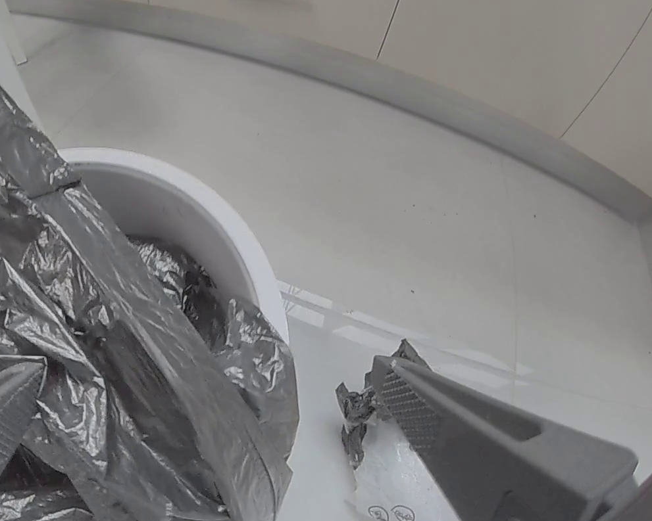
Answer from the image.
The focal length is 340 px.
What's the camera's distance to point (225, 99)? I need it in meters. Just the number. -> 0.553
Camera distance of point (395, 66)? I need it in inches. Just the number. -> 21.3
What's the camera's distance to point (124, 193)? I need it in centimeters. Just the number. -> 18.4
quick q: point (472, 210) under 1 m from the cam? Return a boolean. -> True
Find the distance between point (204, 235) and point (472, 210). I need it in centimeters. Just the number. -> 52.6
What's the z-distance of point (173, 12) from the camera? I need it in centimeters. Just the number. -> 53.4
